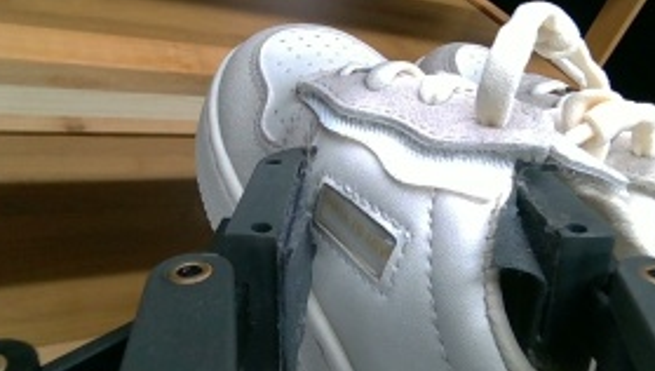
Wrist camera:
- I'd like the distance from the camera to the spot at (440, 351). Give it in inches.
- 3.2 inches
- Would you say the spot at (289, 137) is behind the spot at (559, 210), depth-wise, from the camera's view?
- yes
- What depth would a depth sensor at the camera report for the spot at (235, 259)? Give it in inches.
- 3.0 inches
- Is the spot at (264, 160) less than 3 inches out from the lens?
- no
- how far away is the spot at (529, 160) from the camera in this shot
Give it in inches.
- 3.7 inches
- The spot at (555, 210) is less than 4 inches from camera, true?
- yes
- How far is the spot at (555, 210) away from the spot at (529, 160)? Give it in inches.
- 0.6 inches
